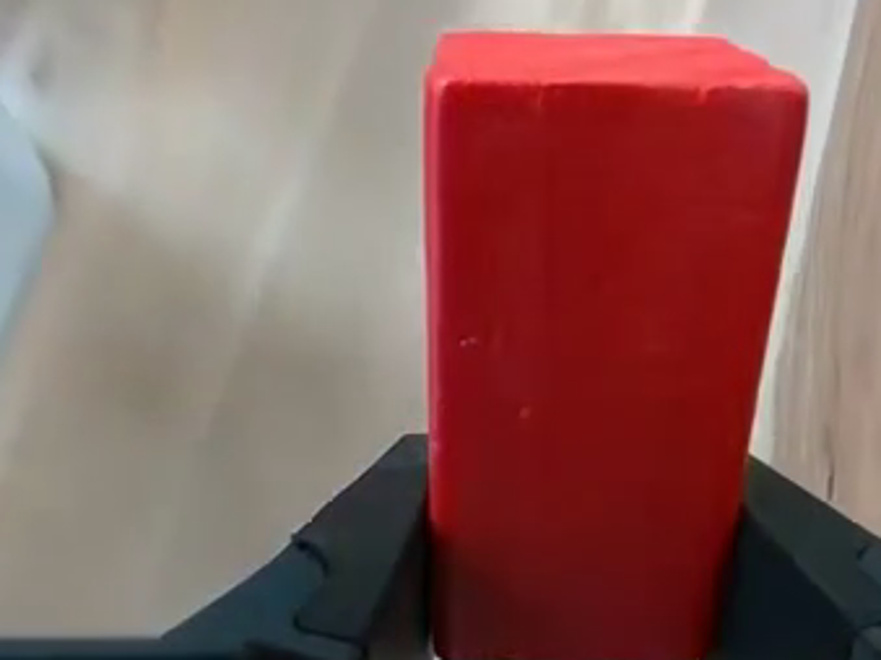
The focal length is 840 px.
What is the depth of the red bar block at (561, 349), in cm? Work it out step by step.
Actual span ≈ 2.9 cm
Edges: (430, 348), (763, 353)
Apparent span = √((763 − 430)² + (353 − 348)²) = 333 px
Depth = focal length × actual span ÷ apparent span = 840 × 2.9 ÷ 333 = 7.3 cm
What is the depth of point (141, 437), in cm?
20.4
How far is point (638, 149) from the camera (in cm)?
6.7
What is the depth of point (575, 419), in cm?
7.6
